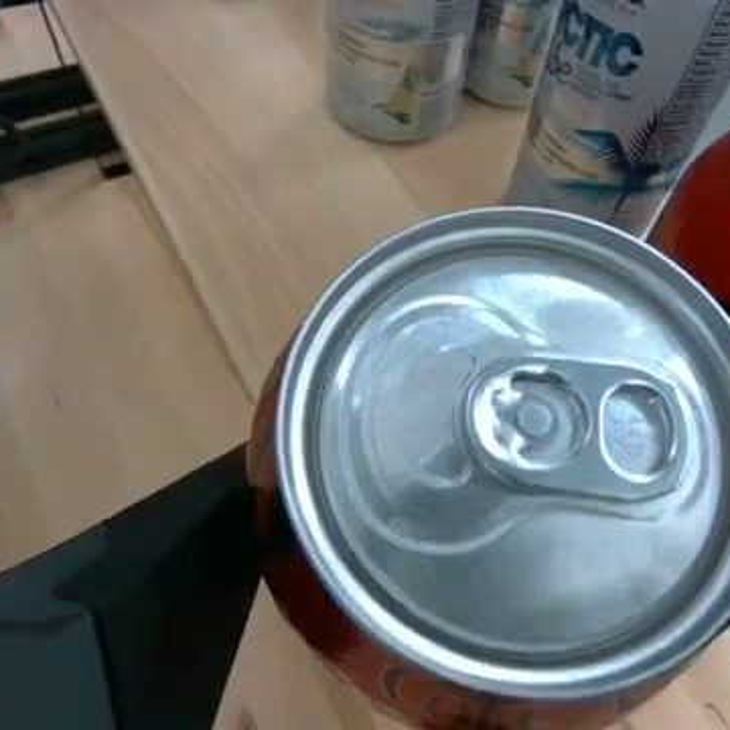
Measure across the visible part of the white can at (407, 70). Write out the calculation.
Real span ≈ 5.4 cm
Endpoints: (327, 70), (465, 70)
Span in pixels = 465 − 327 = 138 px
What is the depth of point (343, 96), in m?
0.261
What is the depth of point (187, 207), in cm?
24.2
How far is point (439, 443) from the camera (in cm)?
6.8
